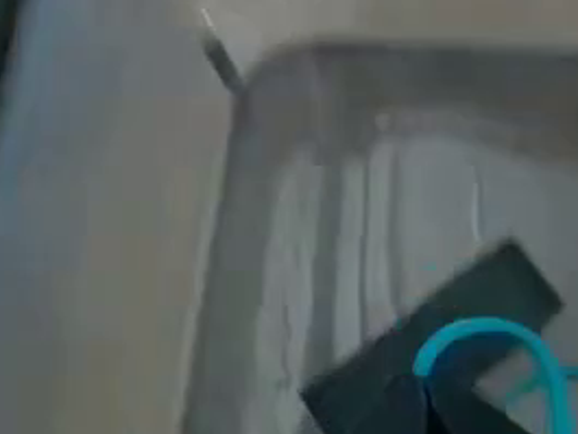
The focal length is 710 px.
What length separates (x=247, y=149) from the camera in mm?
196

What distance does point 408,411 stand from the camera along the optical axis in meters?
0.088

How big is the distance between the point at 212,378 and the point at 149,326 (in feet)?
0.071

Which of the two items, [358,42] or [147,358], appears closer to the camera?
[147,358]

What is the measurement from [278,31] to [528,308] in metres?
0.101

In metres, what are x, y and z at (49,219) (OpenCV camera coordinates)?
(-0.065, 0.001, 0.198)

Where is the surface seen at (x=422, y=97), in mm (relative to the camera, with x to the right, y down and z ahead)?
(36, -32, 193)

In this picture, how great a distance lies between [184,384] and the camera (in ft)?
0.573

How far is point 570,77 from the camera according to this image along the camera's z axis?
0.612 feet

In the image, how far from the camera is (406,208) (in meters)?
0.182

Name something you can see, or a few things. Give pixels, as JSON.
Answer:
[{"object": "rubber band", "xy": [539, 382]}]

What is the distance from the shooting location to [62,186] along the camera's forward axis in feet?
0.657

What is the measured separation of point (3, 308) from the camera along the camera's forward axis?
0.191 meters

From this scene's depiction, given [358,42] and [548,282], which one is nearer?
[548,282]

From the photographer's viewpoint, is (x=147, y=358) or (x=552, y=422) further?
(x=147, y=358)

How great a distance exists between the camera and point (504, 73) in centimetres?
19.0

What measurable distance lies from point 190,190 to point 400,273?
0.060 metres

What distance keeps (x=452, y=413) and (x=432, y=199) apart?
0.101 meters
